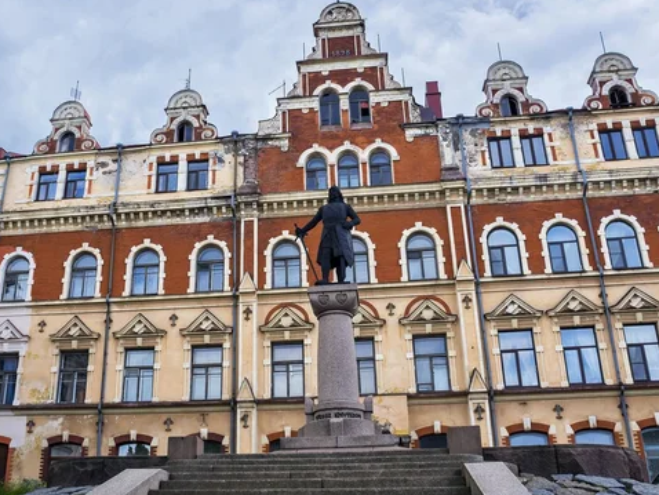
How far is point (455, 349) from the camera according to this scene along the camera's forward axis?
25323 mm

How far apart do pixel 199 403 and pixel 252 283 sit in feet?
15.8

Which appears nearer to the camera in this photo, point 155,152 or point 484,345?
point 484,345

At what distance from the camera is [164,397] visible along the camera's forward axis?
25.5 meters

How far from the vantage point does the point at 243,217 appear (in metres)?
28.1

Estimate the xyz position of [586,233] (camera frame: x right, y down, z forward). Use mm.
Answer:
(9441, -506, 26890)

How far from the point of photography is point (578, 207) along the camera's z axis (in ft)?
90.0

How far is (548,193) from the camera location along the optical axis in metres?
27.6

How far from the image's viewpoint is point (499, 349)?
25.4 meters

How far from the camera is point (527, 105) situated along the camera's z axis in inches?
1187

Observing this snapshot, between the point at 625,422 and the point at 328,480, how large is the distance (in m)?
15.8

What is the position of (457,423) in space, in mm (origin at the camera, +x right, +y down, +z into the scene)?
(4248, 5893, 24179)

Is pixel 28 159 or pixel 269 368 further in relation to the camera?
pixel 28 159

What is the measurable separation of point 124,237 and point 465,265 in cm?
1337

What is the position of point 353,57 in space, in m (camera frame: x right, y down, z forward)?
(1.02, -8.09, 30.65)

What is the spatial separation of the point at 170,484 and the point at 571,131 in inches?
878

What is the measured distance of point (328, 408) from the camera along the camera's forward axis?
50.0 feet

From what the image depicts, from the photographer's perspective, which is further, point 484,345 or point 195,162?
point 195,162

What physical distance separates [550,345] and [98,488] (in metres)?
18.2

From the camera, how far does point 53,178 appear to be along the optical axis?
30.3m

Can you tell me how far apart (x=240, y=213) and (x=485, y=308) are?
9988 millimetres
